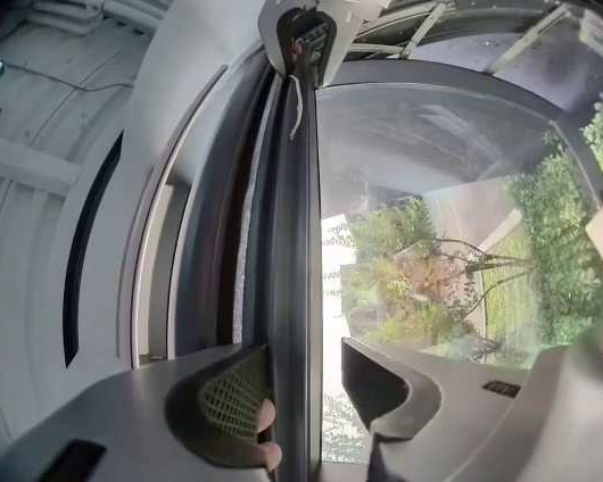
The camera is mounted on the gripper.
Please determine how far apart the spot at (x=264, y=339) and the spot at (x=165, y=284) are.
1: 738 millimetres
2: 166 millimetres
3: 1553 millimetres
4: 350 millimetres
1
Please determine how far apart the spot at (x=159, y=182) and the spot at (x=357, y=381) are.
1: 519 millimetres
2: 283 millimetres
2
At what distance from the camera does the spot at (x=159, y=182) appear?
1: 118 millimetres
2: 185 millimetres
2
